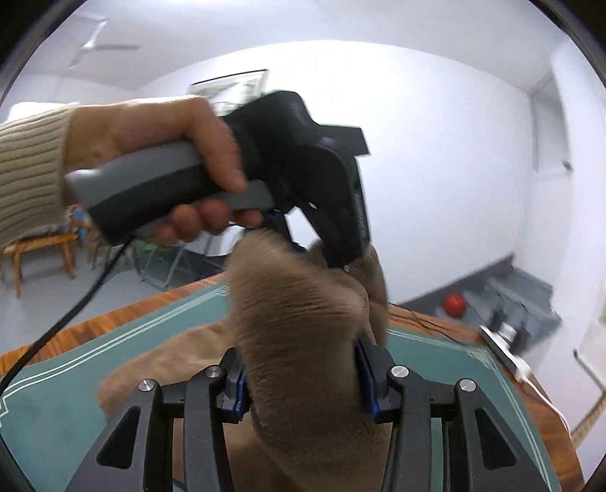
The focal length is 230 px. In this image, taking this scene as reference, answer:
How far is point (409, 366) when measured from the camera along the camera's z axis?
0.392 meters

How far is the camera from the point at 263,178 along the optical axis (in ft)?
0.413

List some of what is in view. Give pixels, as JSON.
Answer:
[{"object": "white power strip", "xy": [504, 350]}]

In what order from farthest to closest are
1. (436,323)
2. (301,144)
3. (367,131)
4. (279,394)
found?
(367,131)
(436,323)
(301,144)
(279,394)

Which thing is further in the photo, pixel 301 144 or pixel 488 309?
pixel 488 309

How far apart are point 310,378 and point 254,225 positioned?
8.3 cm

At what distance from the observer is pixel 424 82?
56.40 inches

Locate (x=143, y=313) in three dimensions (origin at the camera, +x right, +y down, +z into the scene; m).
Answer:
(-0.336, 0.097, 0.389)

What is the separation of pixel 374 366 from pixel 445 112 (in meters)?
2.308

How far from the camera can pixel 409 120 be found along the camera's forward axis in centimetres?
158.2

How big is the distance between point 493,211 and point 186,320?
7.478 feet

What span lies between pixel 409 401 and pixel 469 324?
6.167 feet

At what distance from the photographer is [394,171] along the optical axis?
1.734 m

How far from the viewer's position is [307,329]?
0.078 metres

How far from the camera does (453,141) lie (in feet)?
4.953

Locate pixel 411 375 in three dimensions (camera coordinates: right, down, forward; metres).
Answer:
(0.038, 0.040, 0.072)

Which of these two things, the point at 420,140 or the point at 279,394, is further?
the point at 420,140

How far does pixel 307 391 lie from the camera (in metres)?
0.077
